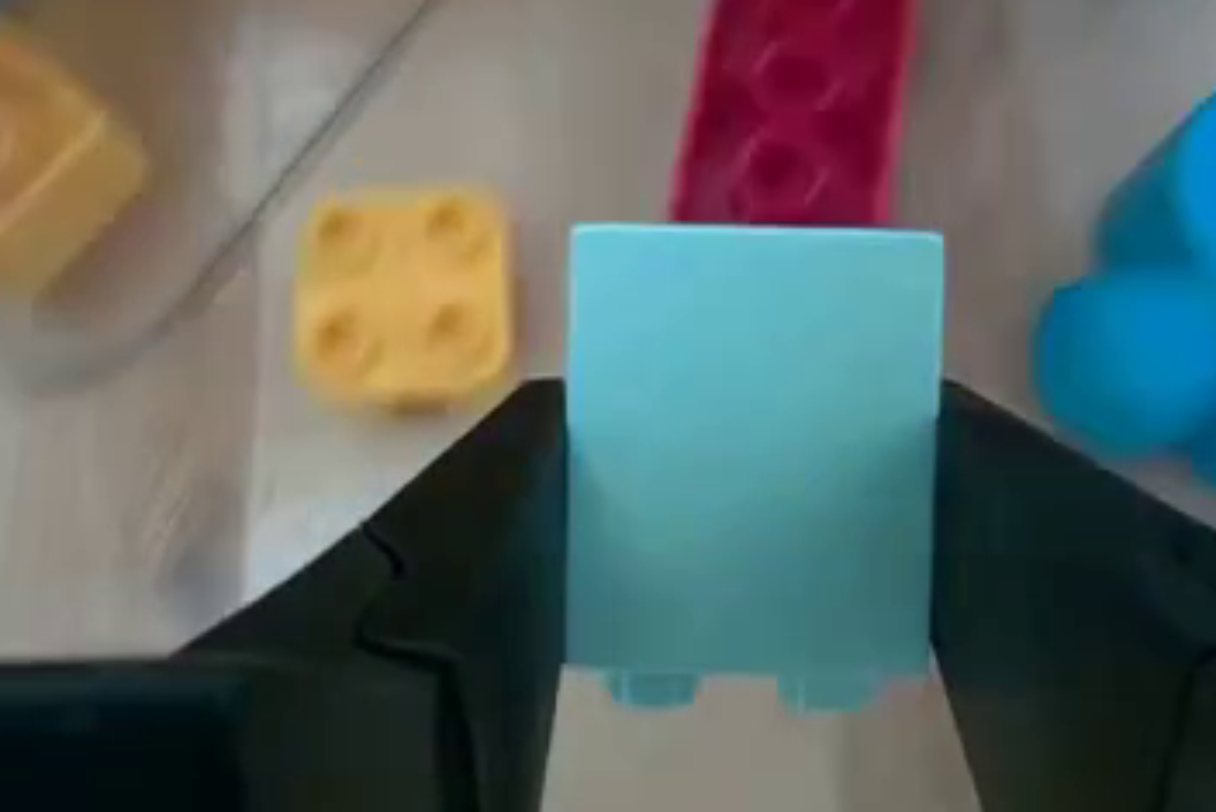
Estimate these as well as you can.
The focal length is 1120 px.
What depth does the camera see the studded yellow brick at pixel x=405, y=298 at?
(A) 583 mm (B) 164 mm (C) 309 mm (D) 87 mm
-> B
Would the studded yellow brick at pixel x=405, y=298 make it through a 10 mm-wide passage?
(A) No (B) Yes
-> A
